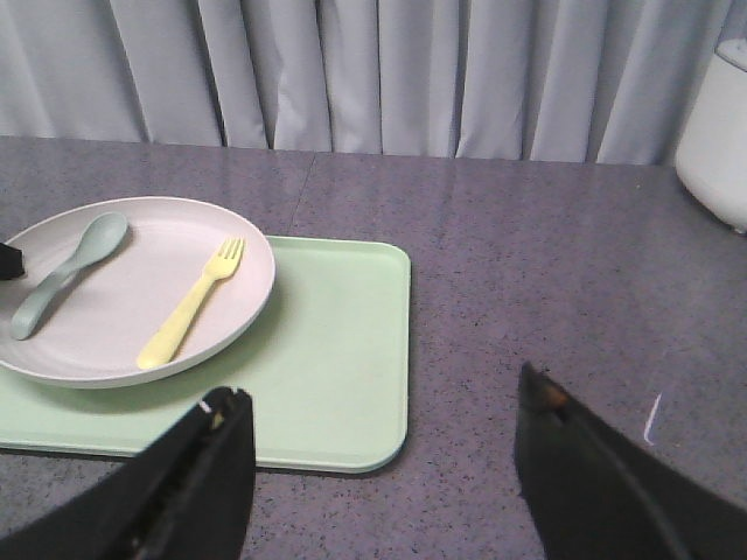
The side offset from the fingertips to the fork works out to 16.6 cm left.
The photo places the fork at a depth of 44.2 cm.
